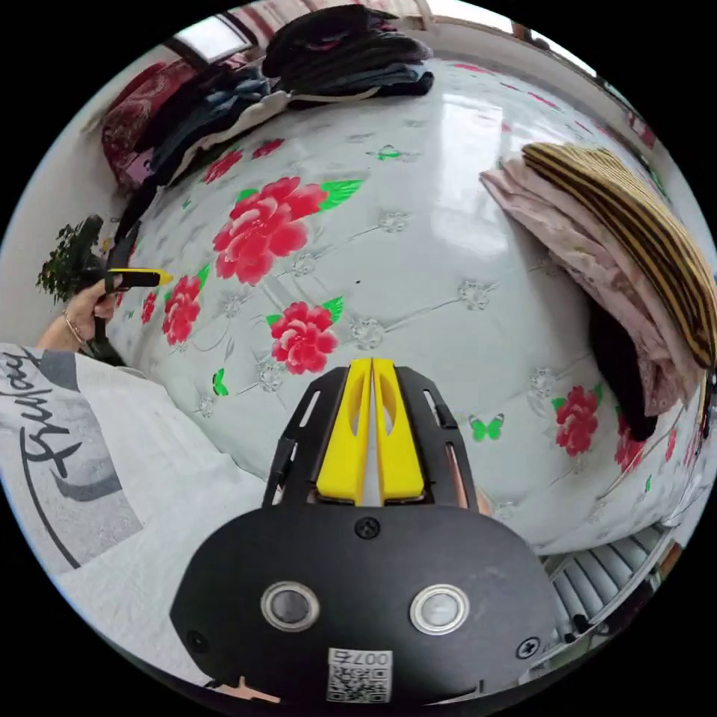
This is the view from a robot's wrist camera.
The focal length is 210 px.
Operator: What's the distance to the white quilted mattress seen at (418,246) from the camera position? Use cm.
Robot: 18.6 centimetres
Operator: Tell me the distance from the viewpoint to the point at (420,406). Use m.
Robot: 0.083 metres
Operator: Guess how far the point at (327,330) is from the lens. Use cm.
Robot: 19.9 centimetres
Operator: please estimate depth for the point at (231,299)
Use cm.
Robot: 23.0 centimetres
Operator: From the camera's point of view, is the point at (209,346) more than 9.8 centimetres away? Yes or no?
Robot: Yes
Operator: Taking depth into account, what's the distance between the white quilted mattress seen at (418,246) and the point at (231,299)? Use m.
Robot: 0.230 metres
